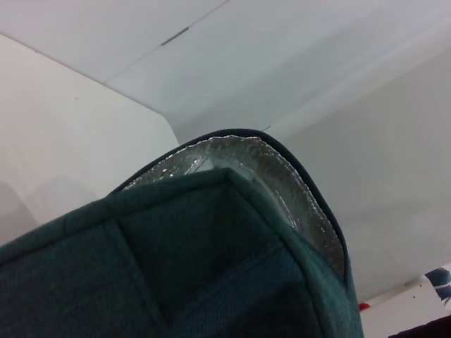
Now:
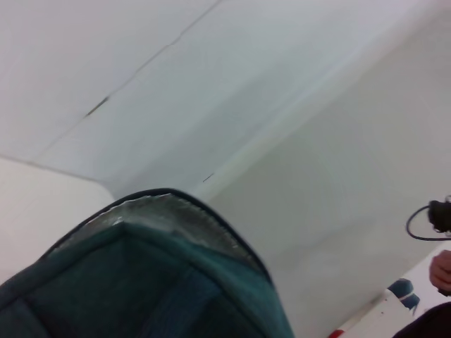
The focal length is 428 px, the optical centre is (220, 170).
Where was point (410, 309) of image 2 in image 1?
[442, 299]
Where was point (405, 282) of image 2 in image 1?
[444, 272]
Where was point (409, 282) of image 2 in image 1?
[447, 272]
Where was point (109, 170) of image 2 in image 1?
[173, 104]
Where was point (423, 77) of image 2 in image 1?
out of view
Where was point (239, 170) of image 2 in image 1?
[296, 128]
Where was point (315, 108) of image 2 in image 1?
[392, 75]
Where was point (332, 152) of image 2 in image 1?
[399, 126]
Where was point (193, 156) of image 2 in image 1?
[256, 105]
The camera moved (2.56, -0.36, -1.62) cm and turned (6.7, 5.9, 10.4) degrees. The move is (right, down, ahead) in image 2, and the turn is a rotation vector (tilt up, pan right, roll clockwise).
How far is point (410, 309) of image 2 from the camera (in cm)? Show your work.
Same point in image 1: (442, 299)
Lens distortion: small
Without the rotation = (442, 299) rotated by (-6.7, -5.9, -10.4) degrees = (419, 309)
Disparity in x = 419 - 410 = 9 px, too small to triangulate
Estimated depth ≈ 142.9 cm
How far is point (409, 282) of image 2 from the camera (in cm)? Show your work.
Same point in image 1: (447, 272)
Lens distortion: small
Without the rotation = (447, 272) rotated by (-6.7, -5.9, -10.4) degrees = (418, 281)
Disparity in x = 418 - 409 = 9 px, too small to triangulate
Estimated depth ≈ 145.6 cm
